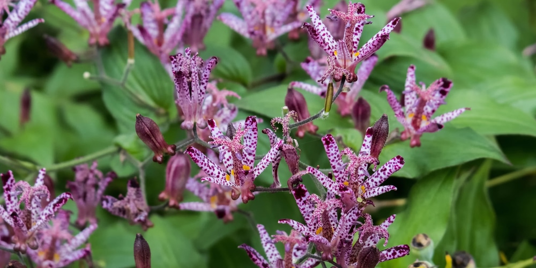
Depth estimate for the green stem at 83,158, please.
33.0 cm.

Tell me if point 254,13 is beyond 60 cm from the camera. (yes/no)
No.

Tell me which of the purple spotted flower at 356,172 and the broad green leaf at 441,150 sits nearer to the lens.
The purple spotted flower.

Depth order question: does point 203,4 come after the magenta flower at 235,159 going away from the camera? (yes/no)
Yes.

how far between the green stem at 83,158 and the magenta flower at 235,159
9.1 cm.

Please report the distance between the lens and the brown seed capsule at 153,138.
28.6 cm.

